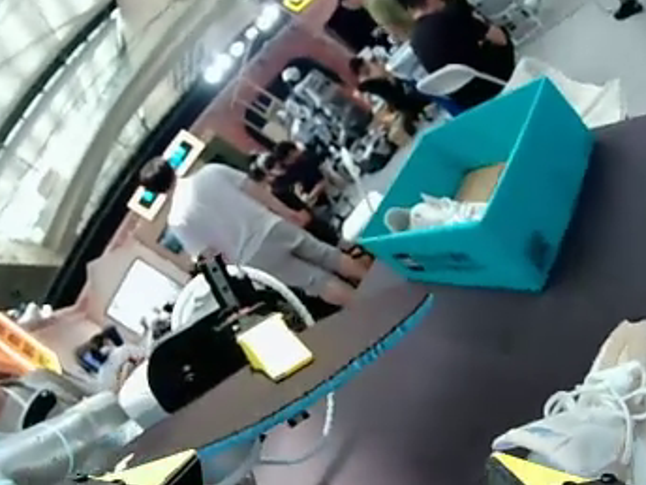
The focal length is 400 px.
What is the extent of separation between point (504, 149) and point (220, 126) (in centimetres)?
715.4

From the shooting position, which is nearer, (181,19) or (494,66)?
(494,66)

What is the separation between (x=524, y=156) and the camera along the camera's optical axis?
1.507ft

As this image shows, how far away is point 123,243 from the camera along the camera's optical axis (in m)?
6.91

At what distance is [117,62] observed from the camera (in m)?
5.67

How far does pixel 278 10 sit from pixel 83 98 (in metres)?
3.62

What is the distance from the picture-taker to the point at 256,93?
703.3cm

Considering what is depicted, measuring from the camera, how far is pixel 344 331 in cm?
20.0

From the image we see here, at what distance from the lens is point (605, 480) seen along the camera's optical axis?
0.205 feet

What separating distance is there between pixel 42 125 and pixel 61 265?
2936 mm

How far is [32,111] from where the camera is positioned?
471.8cm

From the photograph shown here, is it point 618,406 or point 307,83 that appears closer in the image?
point 618,406

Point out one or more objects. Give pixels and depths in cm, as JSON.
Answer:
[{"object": "insole", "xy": [299, 380], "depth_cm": 16.2}, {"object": "shoe", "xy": [588, 437], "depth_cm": 18.2}]

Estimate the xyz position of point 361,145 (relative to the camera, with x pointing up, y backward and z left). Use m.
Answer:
(1.276, -5.061, -0.486)

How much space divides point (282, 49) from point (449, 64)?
17.758 ft

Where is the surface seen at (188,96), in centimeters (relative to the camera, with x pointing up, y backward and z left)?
(285.6, -692.4, 253.9)

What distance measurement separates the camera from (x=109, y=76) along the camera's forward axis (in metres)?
5.71

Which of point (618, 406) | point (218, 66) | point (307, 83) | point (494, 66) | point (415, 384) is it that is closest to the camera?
point (618, 406)
